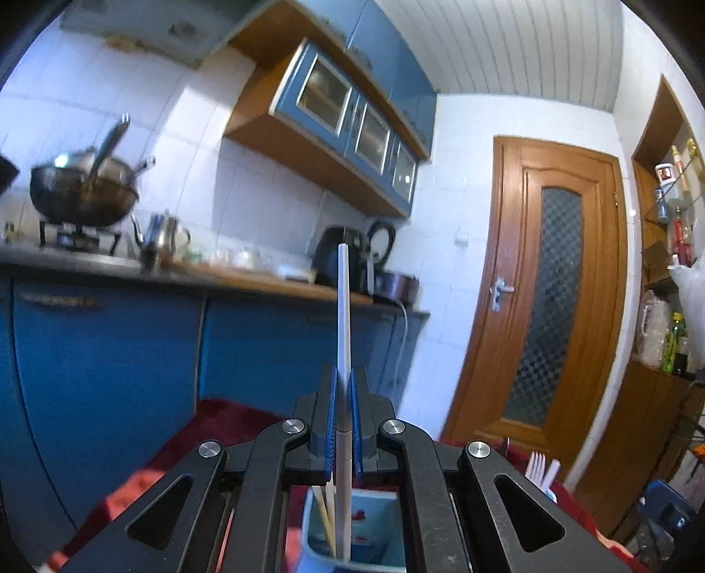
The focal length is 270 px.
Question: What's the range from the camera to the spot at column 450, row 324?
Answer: The distance from the camera to the spot at column 450, row 324 comes out to 55.6 inches.

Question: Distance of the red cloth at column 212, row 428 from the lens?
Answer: The red cloth at column 212, row 428 sits 12.6 inches from the camera.

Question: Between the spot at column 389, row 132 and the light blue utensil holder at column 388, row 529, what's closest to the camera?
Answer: In the comparison between the spot at column 389, row 132 and the light blue utensil holder at column 388, row 529, the closer to the camera is the light blue utensil holder at column 388, row 529.

